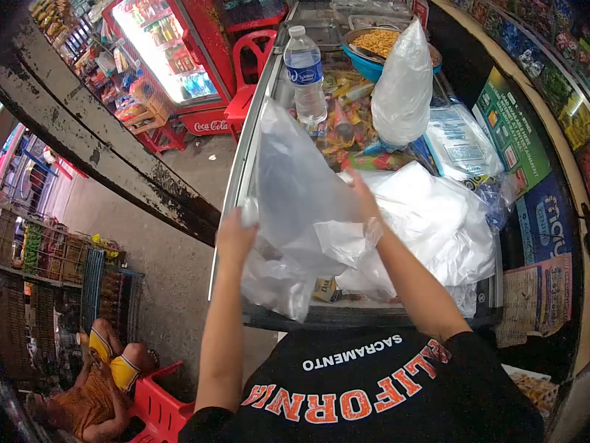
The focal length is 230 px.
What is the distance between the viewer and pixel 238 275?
342 millimetres

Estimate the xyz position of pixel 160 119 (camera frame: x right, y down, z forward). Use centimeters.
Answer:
(-100.2, -76.2, 135.0)

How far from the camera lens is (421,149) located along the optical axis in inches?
18.52

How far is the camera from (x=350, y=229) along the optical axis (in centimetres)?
26.8

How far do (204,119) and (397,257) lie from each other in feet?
5.957

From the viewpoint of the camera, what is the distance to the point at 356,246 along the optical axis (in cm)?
26.7

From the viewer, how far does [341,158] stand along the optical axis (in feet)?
2.164

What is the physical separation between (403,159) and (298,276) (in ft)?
1.609

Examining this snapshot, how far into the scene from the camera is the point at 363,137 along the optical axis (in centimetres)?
66.1

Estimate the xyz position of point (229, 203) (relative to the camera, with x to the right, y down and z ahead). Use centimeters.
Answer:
(-15.0, -4.1, 50.7)

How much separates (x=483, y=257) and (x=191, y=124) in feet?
6.728

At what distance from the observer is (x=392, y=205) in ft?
1.463

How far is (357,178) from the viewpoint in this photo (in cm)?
38.4

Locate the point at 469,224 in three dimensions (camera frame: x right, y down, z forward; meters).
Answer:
(0.353, 0.006, 0.361)

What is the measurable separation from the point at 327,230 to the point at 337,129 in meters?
0.503

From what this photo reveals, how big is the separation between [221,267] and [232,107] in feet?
4.513

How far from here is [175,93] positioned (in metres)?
1.363
